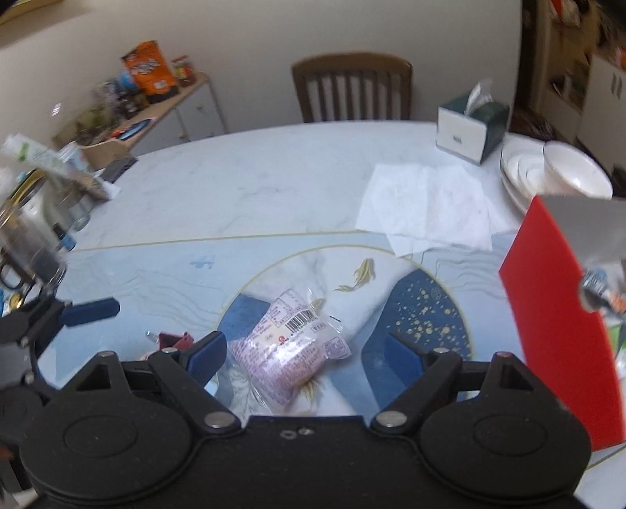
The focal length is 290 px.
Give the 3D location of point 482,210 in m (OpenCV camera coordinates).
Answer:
(0.227, -0.073, 0.322)

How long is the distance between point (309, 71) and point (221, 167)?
724mm

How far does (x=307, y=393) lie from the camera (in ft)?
0.762

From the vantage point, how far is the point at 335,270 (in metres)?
0.307

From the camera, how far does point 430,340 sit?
241 mm

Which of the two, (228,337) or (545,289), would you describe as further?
(228,337)

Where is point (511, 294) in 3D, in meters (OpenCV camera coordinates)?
(0.207, 0.027, 0.241)

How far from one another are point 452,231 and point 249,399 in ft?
0.927

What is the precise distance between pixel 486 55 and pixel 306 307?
1216 millimetres

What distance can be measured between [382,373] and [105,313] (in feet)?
0.797

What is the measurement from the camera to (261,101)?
1073 mm

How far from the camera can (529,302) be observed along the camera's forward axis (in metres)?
0.206

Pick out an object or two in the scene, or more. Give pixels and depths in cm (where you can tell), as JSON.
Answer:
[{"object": "red container", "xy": [560, 333]}, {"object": "tissue box", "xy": [470, 129], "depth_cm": 35.5}, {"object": "metal pot", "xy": [27, 231]}, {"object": "pink snack packet", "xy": [290, 352], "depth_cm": 21.4}]

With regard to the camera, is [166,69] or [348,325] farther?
[166,69]

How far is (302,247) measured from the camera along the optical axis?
0.334 meters

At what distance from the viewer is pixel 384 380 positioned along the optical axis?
22.8 centimetres

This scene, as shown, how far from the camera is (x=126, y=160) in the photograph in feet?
1.972

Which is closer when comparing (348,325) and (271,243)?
(348,325)
